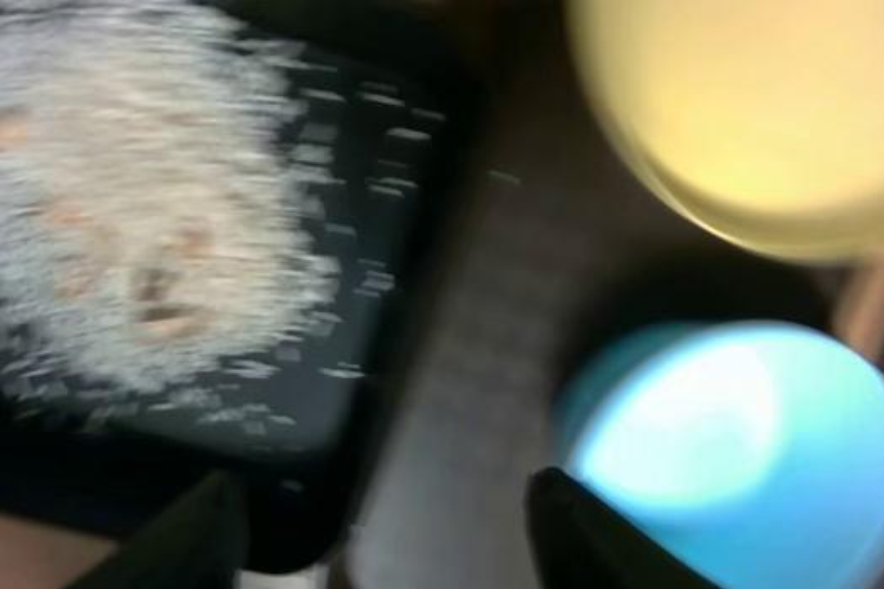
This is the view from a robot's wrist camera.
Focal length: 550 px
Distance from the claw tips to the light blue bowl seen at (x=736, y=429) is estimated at 0.20 m.
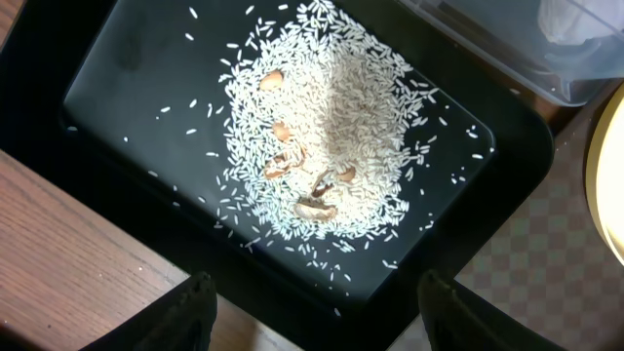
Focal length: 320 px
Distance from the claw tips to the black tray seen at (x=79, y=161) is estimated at 0.19 m.
